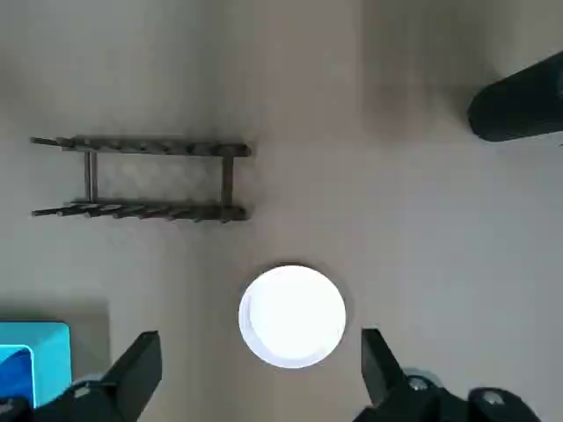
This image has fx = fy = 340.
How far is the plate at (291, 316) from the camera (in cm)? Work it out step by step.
True size ≈ 18.7 cm
Edges: (254, 354), (328, 280)
Size in the image = √((328 − 254)² + (354 − 280)²) = 105 px
Distance from the camera = focal length × true size ÷ size in the image = 340 × 18.7 ÷ 105 = 60.6 cm
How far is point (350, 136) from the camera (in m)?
0.571
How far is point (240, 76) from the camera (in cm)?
56.3
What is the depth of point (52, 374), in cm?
55.9
